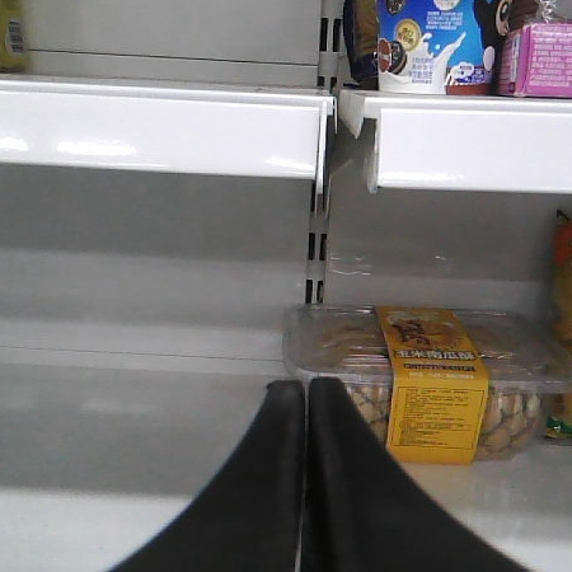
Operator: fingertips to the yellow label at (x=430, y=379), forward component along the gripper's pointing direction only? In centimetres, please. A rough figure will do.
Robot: 31 cm or so.
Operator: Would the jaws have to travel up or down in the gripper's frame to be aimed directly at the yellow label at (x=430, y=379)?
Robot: For pointing at the yellow label at (x=430, y=379), the required vertical shift in the gripper's own frame is down.
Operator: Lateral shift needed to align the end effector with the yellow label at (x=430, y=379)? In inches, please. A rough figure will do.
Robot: 4 in to the right to line up with the yellow label at (x=430, y=379).
